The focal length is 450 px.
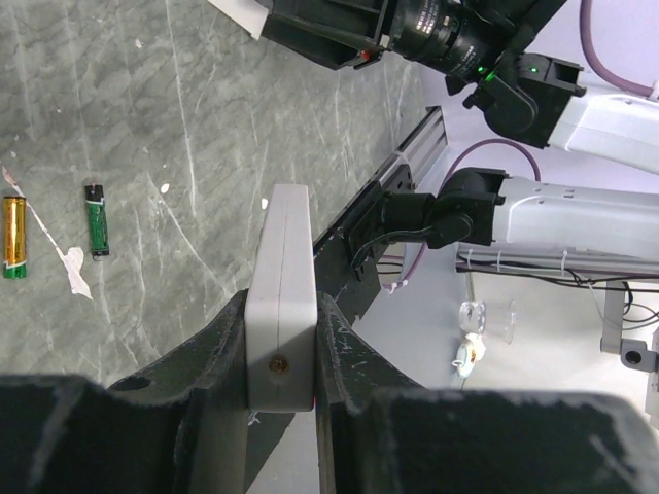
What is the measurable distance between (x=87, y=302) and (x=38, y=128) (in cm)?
10.3

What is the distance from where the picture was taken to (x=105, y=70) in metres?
0.264

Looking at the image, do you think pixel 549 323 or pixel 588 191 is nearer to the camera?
pixel 588 191

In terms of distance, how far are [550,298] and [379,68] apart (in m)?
0.721

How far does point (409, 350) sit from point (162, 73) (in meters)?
0.542

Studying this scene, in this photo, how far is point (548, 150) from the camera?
72.5 centimetres

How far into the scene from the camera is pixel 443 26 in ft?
1.229

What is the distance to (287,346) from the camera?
0.376 feet

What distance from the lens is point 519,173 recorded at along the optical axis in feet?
2.520

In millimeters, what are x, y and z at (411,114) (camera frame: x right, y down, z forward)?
(121, -197, 670)

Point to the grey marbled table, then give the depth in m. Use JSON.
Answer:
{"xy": [177, 93], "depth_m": 0.311}

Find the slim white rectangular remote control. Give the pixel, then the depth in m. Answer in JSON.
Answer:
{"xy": [283, 247], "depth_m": 0.153}

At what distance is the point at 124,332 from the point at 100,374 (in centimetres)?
2.9

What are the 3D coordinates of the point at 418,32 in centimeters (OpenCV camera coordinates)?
(7.3, -17.8, 37.2)

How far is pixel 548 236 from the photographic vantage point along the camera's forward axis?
1.553ft

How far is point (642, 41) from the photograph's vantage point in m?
0.590

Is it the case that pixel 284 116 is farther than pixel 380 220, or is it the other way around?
pixel 380 220

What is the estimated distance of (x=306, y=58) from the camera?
0.407 meters

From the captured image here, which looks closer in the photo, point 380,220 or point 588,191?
point 588,191
